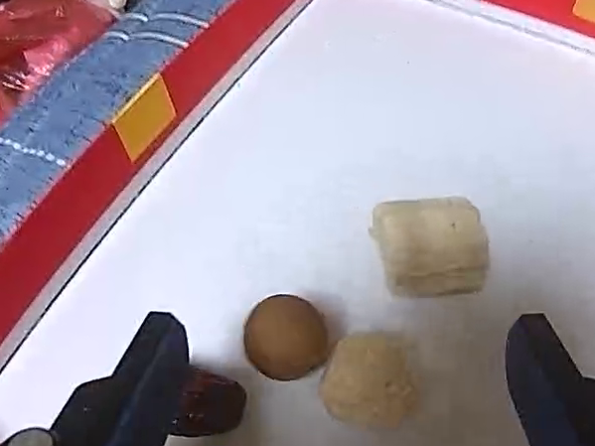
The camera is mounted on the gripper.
(1) If the dark red date at x=211, y=401 were pushed to the red-rimmed tray at x=245, y=9, would it move closer to the viewer or farther from the viewer?
Solution: Farther
(2) Which vertical direction in the frame gets the dark red date at x=211, y=401 over to the squarish block at x=431, y=244?
Solution: Up
(3) what's the camera-frame offset from the red-rimmed tray at x=245, y=9 to the brown round fruit at x=287, y=337 (left/right, up/down, forward/back)?
Solution: Right 0.023 m, down 0.097 m and back 0.079 m
(4) In terms of the image's left and right, which way does the squarish block at x=431, y=244 go to reach the red-rimmed tray at x=245, y=9?
Solution: Left
(5) With the squarish block at x=431, y=244 as the reference, is the dark red date at x=211, y=401 to its left or right in the image?
Solution: Left
(6) Is the squarish block at x=431, y=244 more than 0.04 m wide from edge to edge?
Solution: No
